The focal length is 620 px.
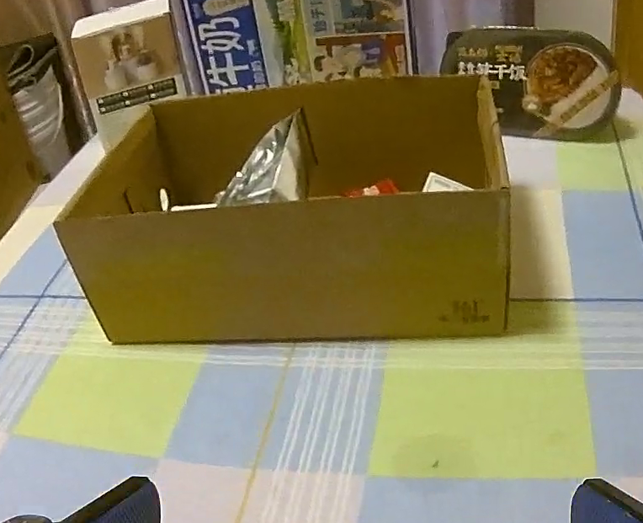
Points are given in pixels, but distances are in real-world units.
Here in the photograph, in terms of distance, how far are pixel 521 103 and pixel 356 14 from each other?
0.721 ft

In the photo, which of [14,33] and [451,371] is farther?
[14,33]

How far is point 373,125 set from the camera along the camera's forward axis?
1.955 feet

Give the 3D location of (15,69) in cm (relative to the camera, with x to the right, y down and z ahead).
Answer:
(-85.1, -55.1, 155.5)

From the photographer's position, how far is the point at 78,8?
1.66m

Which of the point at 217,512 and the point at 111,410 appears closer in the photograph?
the point at 217,512

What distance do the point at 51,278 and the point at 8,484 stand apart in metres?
0.27

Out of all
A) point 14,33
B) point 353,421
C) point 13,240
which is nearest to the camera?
point 353,421

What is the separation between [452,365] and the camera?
1.468 feet

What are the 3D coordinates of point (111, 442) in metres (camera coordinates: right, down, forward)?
(-0.158, 0.130, 0.436)

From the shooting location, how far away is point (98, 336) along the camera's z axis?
53.9cm

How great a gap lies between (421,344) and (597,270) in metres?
0.17

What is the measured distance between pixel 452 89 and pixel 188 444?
0.38 m

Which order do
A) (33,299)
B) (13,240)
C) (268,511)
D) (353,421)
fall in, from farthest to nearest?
(13,240) > (33,299) > (353,421) > (268,511)

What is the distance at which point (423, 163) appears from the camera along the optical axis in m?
0.61

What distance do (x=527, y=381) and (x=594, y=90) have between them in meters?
0.40

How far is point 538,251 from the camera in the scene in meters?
0.54

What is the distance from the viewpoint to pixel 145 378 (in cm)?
48.7

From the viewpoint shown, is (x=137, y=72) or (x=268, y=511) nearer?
(x=268, y=511)

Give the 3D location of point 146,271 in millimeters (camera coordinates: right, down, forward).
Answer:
(-134, 6, 468)

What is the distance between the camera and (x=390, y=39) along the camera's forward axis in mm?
726

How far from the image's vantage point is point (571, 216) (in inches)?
22.55

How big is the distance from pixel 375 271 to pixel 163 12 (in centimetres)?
51.0
